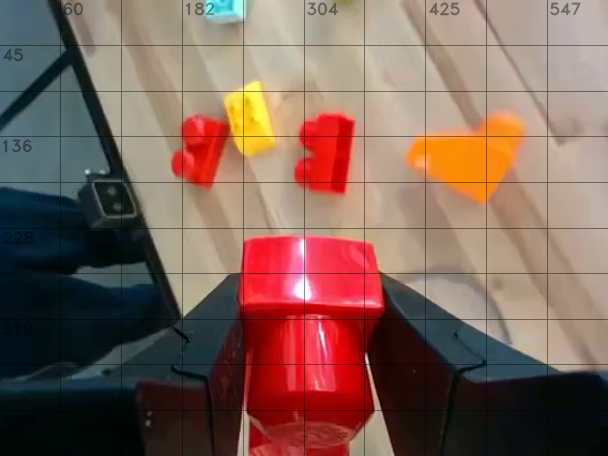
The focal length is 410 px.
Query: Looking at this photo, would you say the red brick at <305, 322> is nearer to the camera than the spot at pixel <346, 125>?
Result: Yes
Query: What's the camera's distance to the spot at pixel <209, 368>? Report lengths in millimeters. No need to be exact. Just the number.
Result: 61
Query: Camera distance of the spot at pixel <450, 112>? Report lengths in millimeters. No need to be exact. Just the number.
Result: 323
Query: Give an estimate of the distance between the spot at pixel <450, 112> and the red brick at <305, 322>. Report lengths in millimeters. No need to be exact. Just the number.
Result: 284
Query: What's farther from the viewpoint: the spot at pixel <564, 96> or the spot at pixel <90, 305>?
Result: spot at pixel <90, 305>
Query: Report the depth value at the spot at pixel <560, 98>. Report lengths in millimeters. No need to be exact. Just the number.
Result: 297
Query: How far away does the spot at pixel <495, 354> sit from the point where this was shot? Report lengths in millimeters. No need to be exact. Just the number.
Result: 67
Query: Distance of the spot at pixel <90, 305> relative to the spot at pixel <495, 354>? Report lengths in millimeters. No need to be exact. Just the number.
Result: 920
